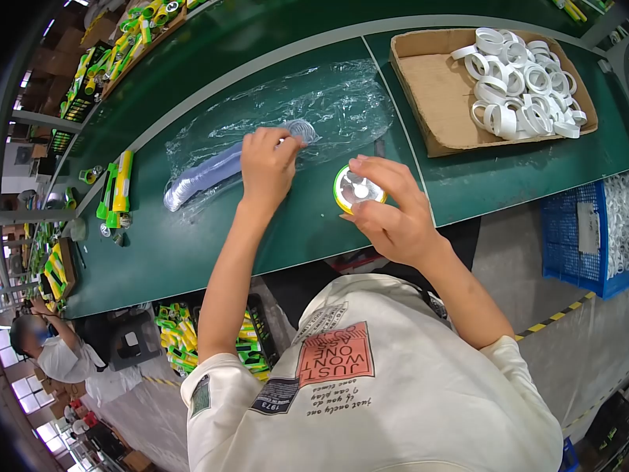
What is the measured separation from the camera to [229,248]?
1.108ft

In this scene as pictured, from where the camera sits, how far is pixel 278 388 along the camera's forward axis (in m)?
0.25

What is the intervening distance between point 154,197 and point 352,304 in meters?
0.51

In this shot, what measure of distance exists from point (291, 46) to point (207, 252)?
0.45m

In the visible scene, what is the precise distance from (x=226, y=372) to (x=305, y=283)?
322mm

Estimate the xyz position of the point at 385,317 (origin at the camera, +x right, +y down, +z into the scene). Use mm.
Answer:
(106, 123, 341)

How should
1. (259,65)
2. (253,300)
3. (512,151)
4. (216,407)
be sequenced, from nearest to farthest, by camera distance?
1. (216,407)
2. (512,151)
3. (259,65)
4. (253,300)

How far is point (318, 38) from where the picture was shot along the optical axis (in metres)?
0.37

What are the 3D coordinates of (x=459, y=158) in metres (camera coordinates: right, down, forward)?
(0.232, -0.129, 0.330)

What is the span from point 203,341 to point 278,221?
240 mm

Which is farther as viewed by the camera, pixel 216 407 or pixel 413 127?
pixel 413 127

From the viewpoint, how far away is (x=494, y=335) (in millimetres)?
272

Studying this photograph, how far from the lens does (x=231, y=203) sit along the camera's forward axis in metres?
0.44

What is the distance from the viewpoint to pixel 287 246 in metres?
0.41

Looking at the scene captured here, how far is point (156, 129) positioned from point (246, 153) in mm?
388

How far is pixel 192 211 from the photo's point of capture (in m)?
0.46

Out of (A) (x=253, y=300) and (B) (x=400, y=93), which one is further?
(A) (x=253, y=300)

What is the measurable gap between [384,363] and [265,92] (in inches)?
19.12

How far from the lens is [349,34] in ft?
1.16

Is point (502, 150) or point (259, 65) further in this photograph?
point (259, 65)

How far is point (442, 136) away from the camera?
12.82 inches

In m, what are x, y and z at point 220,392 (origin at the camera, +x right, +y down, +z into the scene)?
(-0.120, 0.190, 0.238)

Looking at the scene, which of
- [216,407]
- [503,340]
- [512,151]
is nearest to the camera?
[216,407]
